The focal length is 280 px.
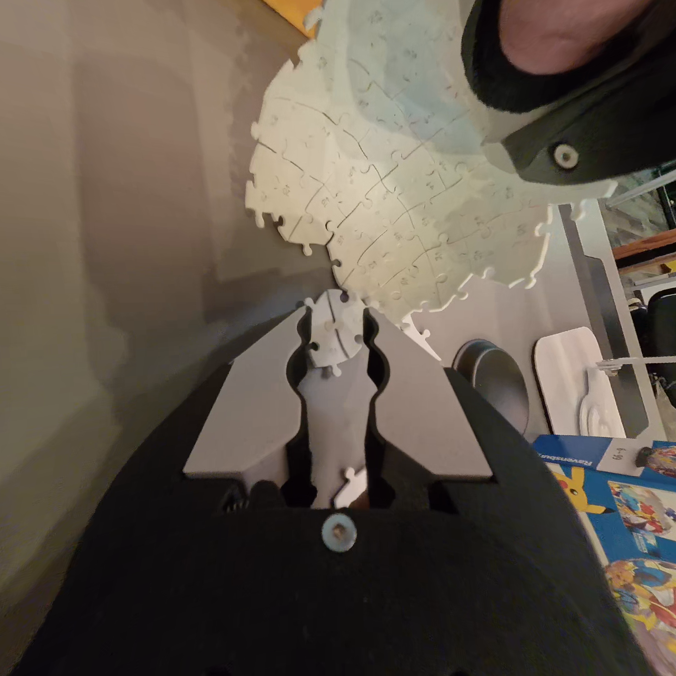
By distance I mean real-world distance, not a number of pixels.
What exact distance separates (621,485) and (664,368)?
1.545 metres

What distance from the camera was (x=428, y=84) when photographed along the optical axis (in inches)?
4.94

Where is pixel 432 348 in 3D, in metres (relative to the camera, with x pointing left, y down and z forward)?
(-0.069, 0.007, 0.206)

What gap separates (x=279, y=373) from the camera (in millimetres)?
91

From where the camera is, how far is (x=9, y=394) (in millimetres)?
94

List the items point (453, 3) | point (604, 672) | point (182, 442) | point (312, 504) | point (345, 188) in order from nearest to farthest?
1. point (604, 672)
2. point (182, 442)
3. point (453, 3)
4. point (312, 504)
5. point (345, 188)

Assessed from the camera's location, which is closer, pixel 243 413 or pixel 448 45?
pixel 243 413

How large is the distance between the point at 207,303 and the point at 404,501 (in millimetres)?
116

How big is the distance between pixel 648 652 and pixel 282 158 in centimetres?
38.3

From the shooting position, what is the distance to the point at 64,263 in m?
0.108

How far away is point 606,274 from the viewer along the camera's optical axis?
0.445 metres

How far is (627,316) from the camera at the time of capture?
457 millimetres

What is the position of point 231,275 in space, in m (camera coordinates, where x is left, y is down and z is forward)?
(0.053, -0.031, 0.140)

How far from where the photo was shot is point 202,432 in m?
0.072

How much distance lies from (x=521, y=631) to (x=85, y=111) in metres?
0.208

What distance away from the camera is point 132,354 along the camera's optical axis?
0.114m

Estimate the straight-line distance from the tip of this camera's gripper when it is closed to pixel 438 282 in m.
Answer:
0.065

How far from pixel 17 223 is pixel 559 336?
41.6 centimetres

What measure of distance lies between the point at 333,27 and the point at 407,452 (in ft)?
0.474

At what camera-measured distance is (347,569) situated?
45mm

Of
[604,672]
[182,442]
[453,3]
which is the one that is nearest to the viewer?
[604,672]

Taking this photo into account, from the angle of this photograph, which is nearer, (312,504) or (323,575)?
(323,575)

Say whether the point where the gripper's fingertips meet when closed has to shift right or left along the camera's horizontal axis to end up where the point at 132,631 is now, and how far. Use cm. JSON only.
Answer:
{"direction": "left", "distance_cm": 2.9}

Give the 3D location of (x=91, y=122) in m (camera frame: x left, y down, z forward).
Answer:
(0.106, -0.092, 0.122)

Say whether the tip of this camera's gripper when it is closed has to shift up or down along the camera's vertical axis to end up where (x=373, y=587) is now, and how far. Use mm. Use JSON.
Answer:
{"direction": "down", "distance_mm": 53}

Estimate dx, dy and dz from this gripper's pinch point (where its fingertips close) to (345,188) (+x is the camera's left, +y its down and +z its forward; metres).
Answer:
(-0.004, -0.071, 0.010)

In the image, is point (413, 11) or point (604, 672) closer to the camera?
point (604, 672)
